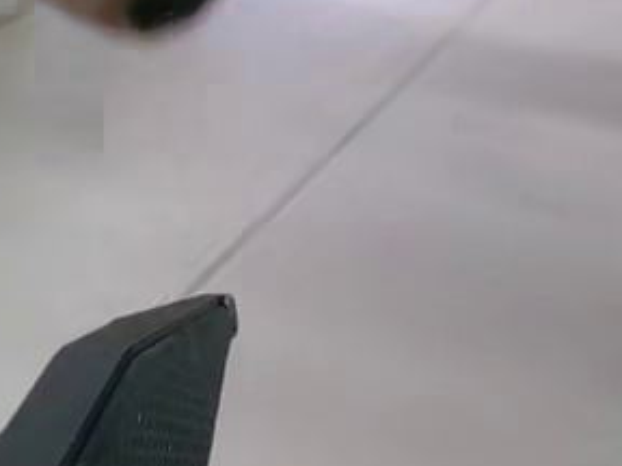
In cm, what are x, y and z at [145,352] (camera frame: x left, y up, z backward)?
(1.5, -1.1, -8.0)

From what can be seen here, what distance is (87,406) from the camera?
0.236 ft

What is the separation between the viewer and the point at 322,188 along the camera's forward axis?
0.455 meters

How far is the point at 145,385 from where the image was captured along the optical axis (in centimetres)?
7.9

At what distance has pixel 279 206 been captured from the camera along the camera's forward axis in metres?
0.447

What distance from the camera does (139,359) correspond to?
7.9 centimetres

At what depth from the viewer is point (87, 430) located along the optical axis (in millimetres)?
69

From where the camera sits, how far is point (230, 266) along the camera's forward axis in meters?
0.415

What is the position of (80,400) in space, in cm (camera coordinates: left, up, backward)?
(1.8, -1.4, -7.3)

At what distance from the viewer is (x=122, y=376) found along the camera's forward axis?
76 mm

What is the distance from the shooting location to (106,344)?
8.2 cm
